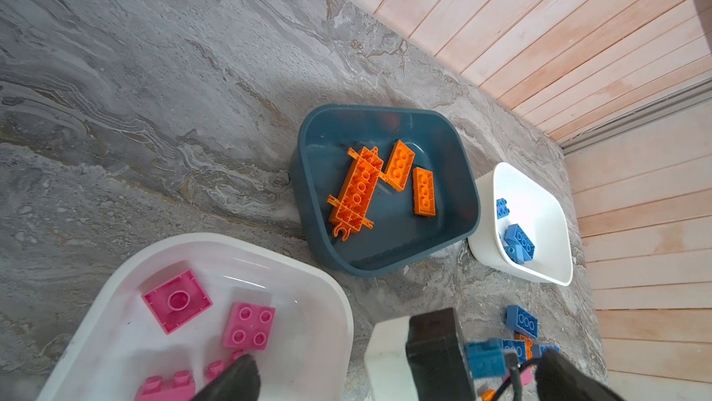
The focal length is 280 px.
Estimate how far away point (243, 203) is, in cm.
27.4
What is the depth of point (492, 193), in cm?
43.0
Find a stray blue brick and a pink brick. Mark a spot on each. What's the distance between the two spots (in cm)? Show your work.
Stray blue brick: pixel (521, 321), depth ≈ 47.1 cm
Pink brick: pixel (177, 299), depth ≈ 20.8 cm
Offset in the image plane ≈ 38.6 cm
Depth offset = 47.1 - 20.8 = 26.3 cm
Distance = sqrt(offset in the image plane^2 + depth offset^2) = sqrt(38.6^2 + 26.3^2) = 46.7 cm
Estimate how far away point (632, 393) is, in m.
0.691
